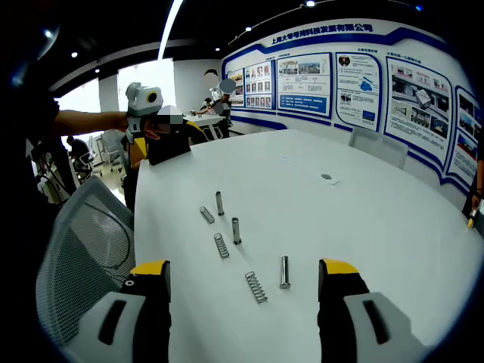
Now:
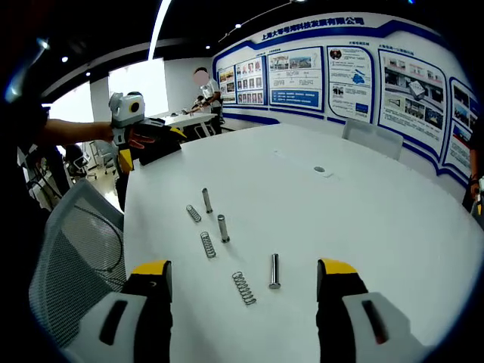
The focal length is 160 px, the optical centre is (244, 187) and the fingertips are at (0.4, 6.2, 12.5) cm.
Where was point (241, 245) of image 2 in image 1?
[253, 246]
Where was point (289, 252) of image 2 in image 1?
[298, 254]
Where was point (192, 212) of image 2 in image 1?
[205, 213]
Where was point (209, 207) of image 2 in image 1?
[221, 210]
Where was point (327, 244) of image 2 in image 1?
[332, 247]
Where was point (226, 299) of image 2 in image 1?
[238, 298]
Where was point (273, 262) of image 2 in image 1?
[283, 264]
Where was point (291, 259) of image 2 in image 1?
[301, 260]
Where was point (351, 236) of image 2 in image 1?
[354, 240]
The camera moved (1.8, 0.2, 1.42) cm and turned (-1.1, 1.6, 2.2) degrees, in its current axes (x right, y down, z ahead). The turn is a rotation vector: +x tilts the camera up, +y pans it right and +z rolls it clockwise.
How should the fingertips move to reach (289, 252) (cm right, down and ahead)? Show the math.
Same point in image 1: (298, 254)
Lens distortion: small
Corrected for the turn = (298, 254) rotated by (1.1, -1.6, -2.2) degrees = (295, 248)
Disparity in x = 295 - 289 = 6 px, too small to triangulate
Estimated depth ≈ 24.6 cm
Right of the camera ≈ 7.5 cm
Down from the camera ≈ 11.1 cm
Offset = (right, down, depth) - fingertips = (7.5, 11.1, 24.6) - (0.4, 6.2, 12.5) = (7.1, 4.9, 12.1) cm
Would closing now pinch that exact spot? no
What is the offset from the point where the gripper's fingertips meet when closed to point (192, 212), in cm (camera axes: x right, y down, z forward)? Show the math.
Same point in image 1: (205, 213)
Lens distortion: small
Corrected for the turn = (205, 213) rotated by (1.1, -1.6, -2.2) degrees = (201, 212)
Disparity in x = 201 - 192 = 9 px, too small to triangulate
Estimated depth ≈ 34.3 cm
Right of the camera ≈ -11.8 cm
Down from the camera ≈ 5.6 cm
Offset = (right, down, depth) - fingertips = (-11.8, 5.6, 34.3) - (0.4, 6.2, 12.5) = (-12.2, -0.6, 21.8) cm
Would closing now pinch that exact spot? no
